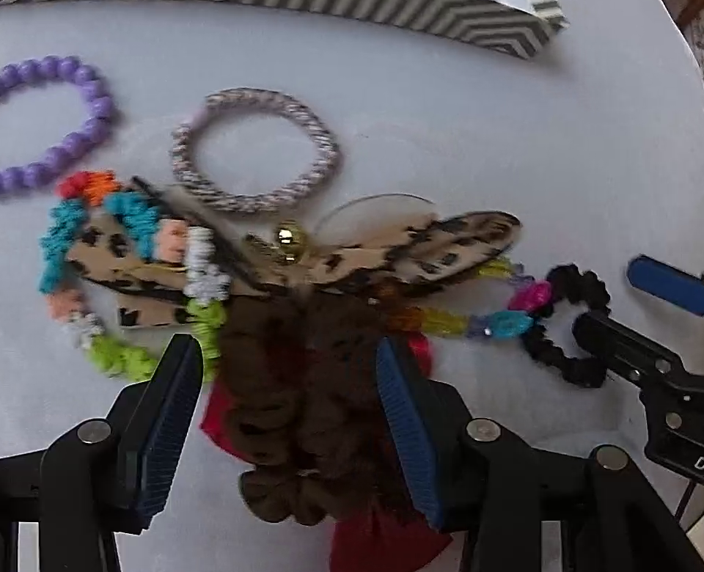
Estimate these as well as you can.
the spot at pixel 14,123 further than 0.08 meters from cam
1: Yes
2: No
1
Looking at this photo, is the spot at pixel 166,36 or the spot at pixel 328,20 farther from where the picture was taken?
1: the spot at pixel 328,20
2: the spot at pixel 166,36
1
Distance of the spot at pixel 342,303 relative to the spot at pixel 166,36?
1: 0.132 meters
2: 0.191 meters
1
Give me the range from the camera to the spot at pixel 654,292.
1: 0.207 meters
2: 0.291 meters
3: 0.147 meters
1
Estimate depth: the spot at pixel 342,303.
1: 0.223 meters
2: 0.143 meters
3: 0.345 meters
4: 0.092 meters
2
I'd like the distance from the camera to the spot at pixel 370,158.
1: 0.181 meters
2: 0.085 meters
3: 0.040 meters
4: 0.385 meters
1
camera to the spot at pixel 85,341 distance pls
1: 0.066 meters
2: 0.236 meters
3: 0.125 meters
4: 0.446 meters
3
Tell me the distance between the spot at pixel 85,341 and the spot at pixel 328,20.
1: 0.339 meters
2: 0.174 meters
2
